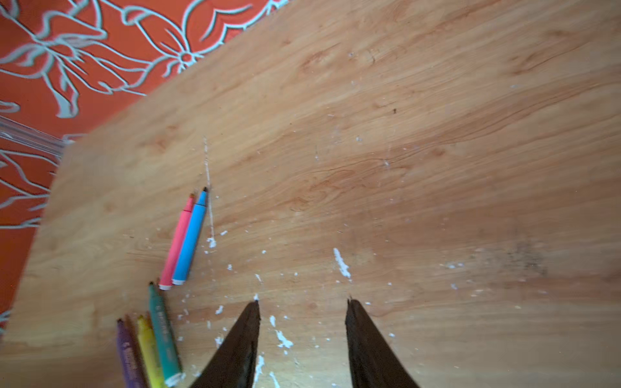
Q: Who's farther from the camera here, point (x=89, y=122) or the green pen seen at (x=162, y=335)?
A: Point (x=89, y=122)
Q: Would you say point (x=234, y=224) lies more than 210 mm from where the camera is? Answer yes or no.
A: Yes
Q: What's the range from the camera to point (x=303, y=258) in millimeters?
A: 230 mm
